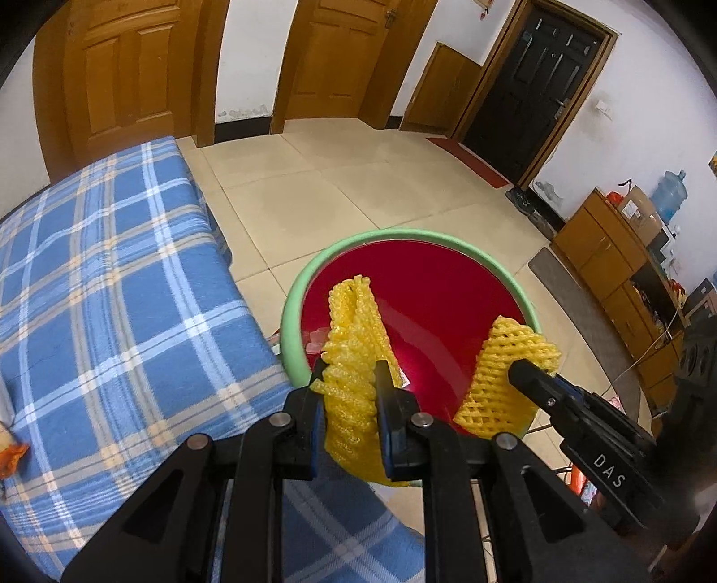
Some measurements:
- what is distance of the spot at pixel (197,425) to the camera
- 4.4 in
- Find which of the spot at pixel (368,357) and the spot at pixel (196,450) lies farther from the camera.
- the spot at pixel (368,357)
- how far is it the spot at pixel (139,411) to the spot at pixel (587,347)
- 69.7 in
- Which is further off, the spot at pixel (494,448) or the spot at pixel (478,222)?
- the spot at pixel (478,222)
